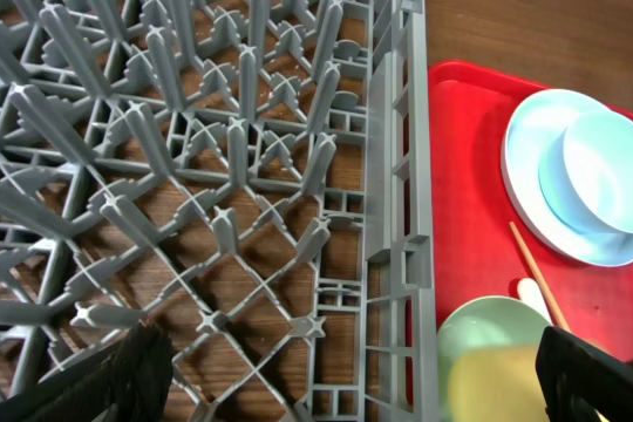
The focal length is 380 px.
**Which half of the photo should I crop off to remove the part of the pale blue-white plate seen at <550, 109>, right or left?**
right

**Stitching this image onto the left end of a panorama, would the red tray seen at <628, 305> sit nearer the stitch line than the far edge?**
yes

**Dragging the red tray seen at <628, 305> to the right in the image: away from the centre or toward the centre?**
away from the centre

